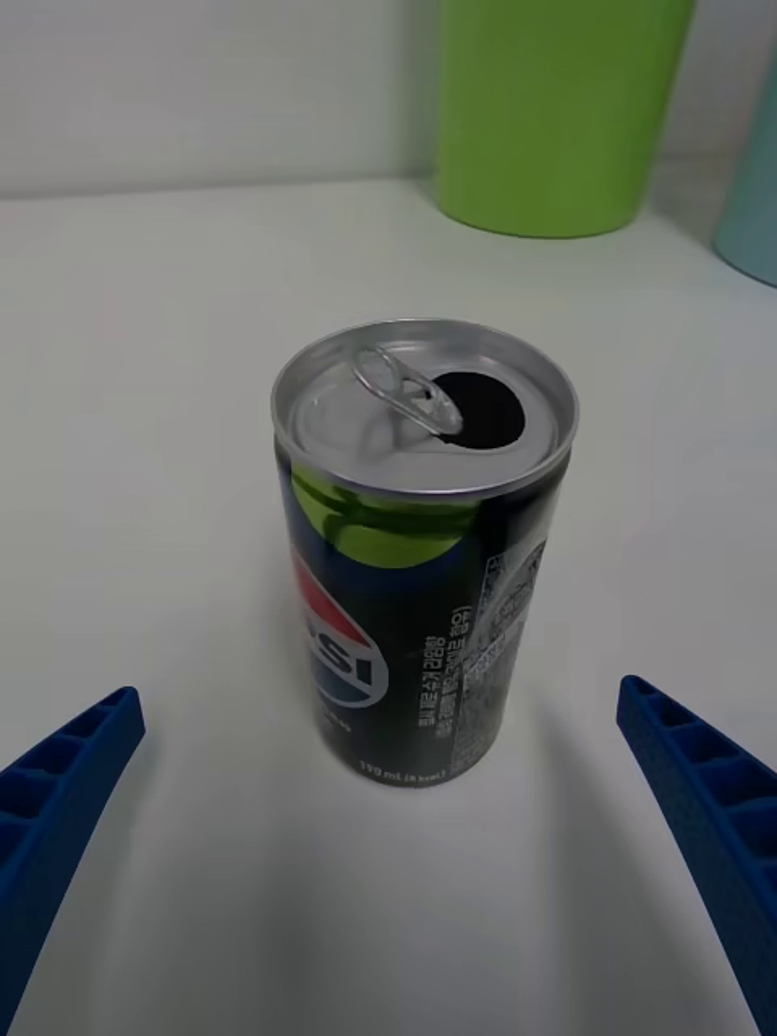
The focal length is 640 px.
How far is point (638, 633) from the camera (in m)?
0.196
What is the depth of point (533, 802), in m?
0.159
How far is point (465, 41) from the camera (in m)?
0.380
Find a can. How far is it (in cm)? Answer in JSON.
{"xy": [420, 502], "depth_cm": 9.3}
